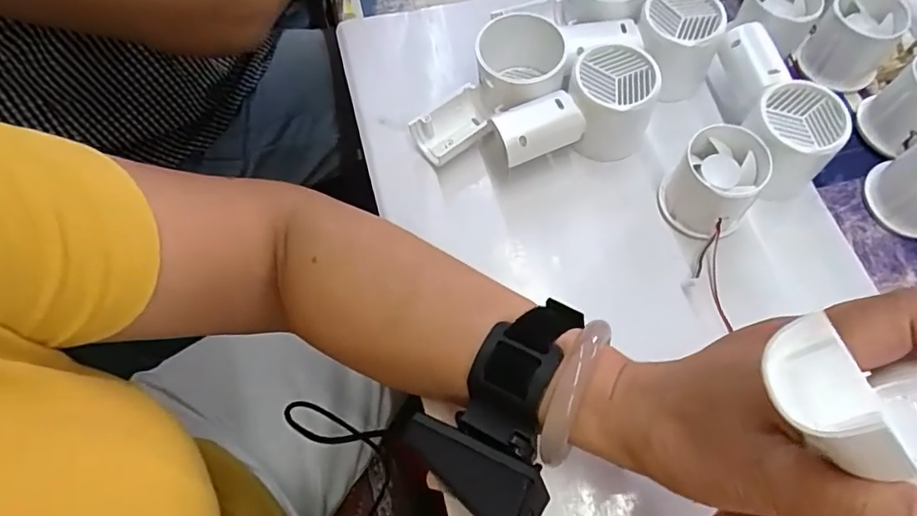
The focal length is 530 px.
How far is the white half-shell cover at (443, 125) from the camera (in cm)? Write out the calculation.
Opposite edges: (416, 147), (480, 103)
True size ≈ 5.3 cm
Size in pixels = sqrt((480 - 416)^2 + (147 - 103)^2) = 78 px
Depth = focal length * true size / size in pixels = 530 * 5.3 / 78 = 36.0 cm
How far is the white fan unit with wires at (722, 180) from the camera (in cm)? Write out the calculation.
Opposite edges: (750, 131), (682, 233)
True size ≈ 7.8 cm
Size in pixels = sqrt((750 - 682)^2 + (233 - 131)^2) = 123 px
Depth = focal length * true size / size in pixels = 530 * 7.8 / 123 = 33.6 cm
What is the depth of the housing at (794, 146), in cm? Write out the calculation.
Opposite edges: (793, 80), (792, 197)
True size ≈ 7.7 cm
Size in pixels = sqrt((793 - 792)^2 + (197 - 80)^2) = 117 px
Depth = focal length * true size / size in pixels = 530 * 7.7 / 117 = 34.9 cm
